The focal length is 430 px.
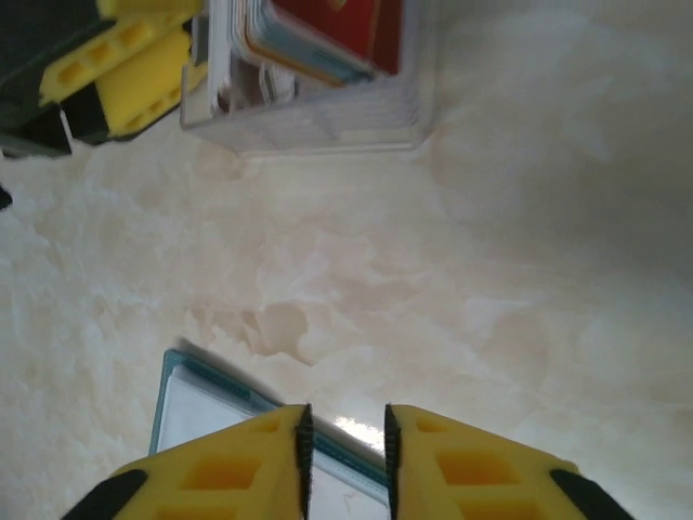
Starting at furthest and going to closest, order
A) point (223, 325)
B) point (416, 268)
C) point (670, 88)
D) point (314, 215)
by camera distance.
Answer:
point (223, 325), point (314, 215), point (416, 268), point (670, 88)

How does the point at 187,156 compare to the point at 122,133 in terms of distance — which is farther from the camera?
the point at 187,156

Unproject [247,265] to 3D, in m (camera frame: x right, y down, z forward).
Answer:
(-0.048, 0.001, 0.206)

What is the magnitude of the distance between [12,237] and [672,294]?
42.1cm

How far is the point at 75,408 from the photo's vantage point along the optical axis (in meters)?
0.299

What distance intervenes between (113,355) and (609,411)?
0.270 meters

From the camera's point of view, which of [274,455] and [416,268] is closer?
[274,455]

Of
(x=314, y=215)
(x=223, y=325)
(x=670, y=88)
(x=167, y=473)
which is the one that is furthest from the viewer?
(x=223, y=325)

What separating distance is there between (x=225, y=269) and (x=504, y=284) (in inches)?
5.24

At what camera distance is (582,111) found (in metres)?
0.130

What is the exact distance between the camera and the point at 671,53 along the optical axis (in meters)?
0.118

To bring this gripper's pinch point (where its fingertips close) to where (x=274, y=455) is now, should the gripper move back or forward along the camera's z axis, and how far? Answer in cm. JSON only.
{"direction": "back", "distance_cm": 2.5}

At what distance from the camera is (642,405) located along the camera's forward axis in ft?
0.413

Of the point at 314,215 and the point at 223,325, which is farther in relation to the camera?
the point at 223,325

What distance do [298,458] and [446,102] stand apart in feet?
0.413

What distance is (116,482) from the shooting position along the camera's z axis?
6.1cm

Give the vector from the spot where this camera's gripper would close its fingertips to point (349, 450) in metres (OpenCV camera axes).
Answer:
(0.000, 0.043, 0.087)

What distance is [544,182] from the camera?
0.449 ft

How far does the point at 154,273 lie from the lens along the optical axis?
0.244 metres

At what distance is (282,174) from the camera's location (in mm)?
192

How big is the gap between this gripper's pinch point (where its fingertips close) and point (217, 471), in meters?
0.032

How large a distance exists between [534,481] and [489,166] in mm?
109

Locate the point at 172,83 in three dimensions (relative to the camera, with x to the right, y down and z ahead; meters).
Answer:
(-0.076, -0.079, 0.186)

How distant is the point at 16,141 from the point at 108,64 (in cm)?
4.9

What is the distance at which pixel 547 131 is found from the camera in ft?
0.445

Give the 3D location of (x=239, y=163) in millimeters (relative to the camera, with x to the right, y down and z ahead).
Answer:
(-51, -49, 205)

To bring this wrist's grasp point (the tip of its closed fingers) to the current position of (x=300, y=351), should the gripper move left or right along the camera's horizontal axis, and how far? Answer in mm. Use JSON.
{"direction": "left", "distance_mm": 21}
